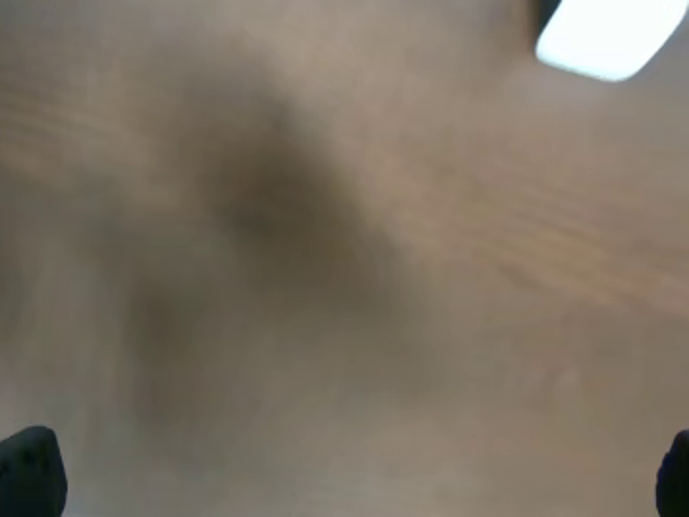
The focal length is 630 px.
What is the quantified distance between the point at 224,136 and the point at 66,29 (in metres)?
0.108

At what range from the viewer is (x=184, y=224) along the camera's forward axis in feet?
1.102

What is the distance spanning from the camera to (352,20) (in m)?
0.418

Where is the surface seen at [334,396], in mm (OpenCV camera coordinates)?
(-5, 71, 327)

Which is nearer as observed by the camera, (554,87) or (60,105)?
(60,105)

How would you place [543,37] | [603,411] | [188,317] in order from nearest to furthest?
[188,317]
[603,411]
[543,37]

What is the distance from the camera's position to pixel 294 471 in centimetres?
30.9

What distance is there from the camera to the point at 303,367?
1.076 ft

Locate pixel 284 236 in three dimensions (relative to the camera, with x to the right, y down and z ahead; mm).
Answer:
(-33, -12, 350)

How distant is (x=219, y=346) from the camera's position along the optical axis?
319 mm

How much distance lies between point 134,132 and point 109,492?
186 mm

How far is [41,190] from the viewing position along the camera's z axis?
321 millimetres

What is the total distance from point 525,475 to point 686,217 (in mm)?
232

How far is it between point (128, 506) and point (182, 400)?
0.051 meters

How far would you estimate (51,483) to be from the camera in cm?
9.8

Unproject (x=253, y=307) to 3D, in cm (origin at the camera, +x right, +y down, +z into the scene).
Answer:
(-4.7, 2.6, 33.1)

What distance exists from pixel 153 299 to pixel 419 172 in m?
0.177

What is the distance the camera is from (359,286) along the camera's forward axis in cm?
35.2

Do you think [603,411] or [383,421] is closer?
[383,421]

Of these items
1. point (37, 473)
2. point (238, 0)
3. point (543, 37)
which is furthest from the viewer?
point (543, 37)

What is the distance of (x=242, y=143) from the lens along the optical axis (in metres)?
0.363

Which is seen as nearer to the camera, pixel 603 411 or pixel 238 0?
pixel 603 411

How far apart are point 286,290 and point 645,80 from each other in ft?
1.118
